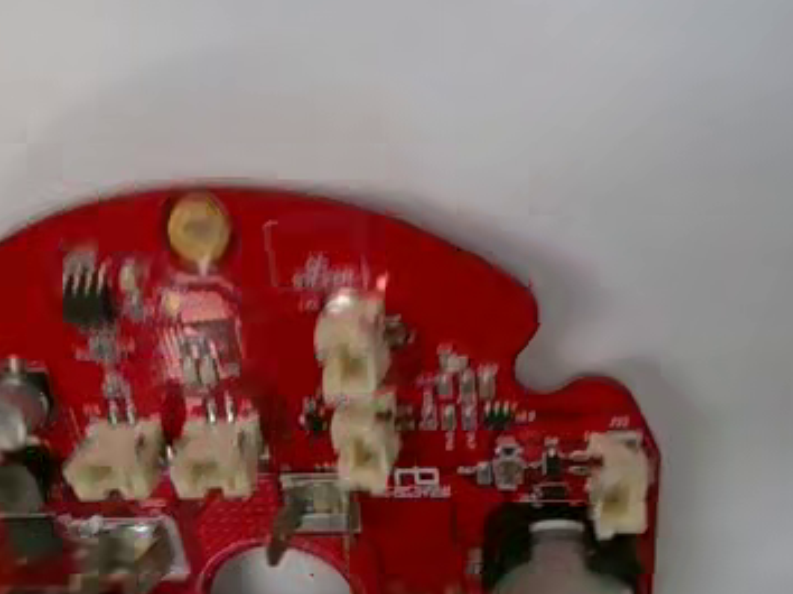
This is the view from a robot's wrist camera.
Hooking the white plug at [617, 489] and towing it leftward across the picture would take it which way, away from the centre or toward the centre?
toward the centre
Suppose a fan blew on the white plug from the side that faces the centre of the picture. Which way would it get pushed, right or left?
right
